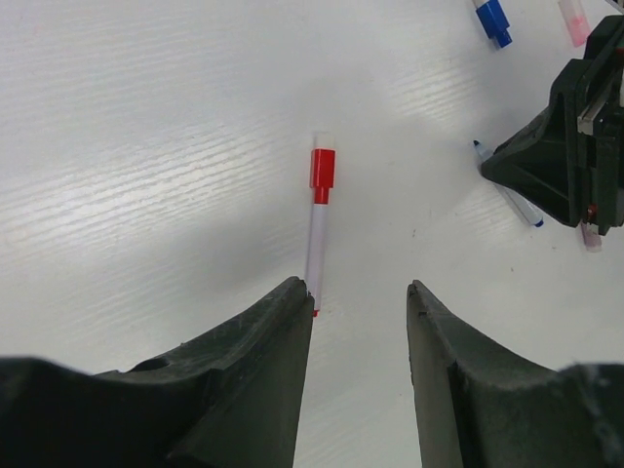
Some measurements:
Question: Across the image, toward the whitish red-tipped pen at 317,245, which way does the blue cap at 492,20 need to go? Left or right?
Answer: Left.

Question: Is the red cap at 323,175 sitting left or right of the blue cap at 492,20 in the photo?
Answer: Left.

Question: For the whitish red-tipped pen at 317,245 to reach the blue cap at 492,20, which vertical direction in the image does it need to move?
Answer: Up.

Question: On screen, is the blue cap at 492,20 positioned down or up compared with the red cap at 323,175?
Answer: Up.

